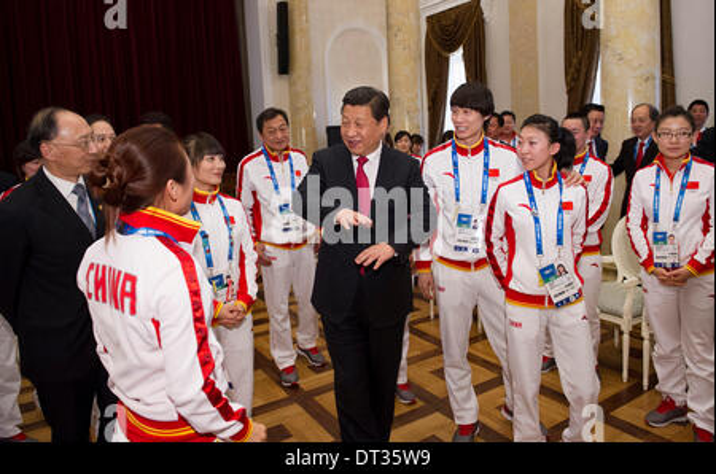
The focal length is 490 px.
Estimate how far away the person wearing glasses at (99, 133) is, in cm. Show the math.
Opposite edges: (91, 114), (104, 153)
True span ~ 21.7 cm
Apparent span = sqrt((104 - 91)**2 + (153 - 114)**2) = 41 px
Depth = focal length * true span / apparent span = 490 * 21.7 / 41 = 259.3 cm
